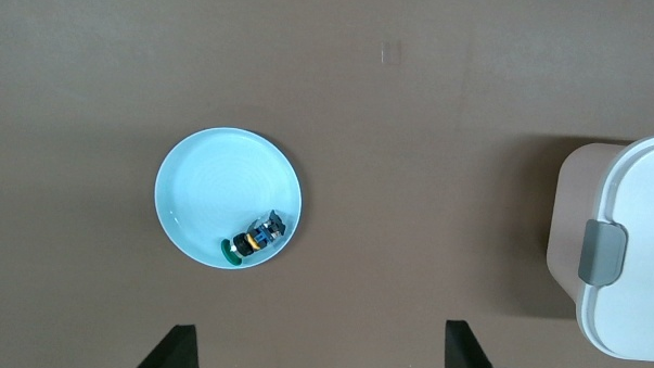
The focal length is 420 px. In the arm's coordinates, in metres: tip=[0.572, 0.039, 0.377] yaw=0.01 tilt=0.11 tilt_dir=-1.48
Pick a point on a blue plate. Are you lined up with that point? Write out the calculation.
Blue plate: pixel (225, 175)
Where the gripper would land: (339, 160)
Gap right in the image ≈ -0.148 m
Gap up in the image ≈ -0.016 m
Image right, in the arm's axes = (cos(yaw), sin(yaw)) = (cos(0.01), sin(0.01)) = (1.000, 0.010)
Image up, in the arm's axes = (-sin(yaw), cos(yaw)) = (-0.010, 1.000)
Move = gap right × image right + gap up × image up = -0.148 × (1.000, 0.010) + (-0.016) × (-0.010, 1.000) = (-0.148, -0.017) m
New position = tip + move = (0.572, 0.039) + (-0.148, -0.017) = (0.424, 0.022) m
Length of the move = √((-0.148)² + (-0.017)²) = 0.149 m
Lined up (within 0.02 m)? 0.149 ≥ 0.02, so no
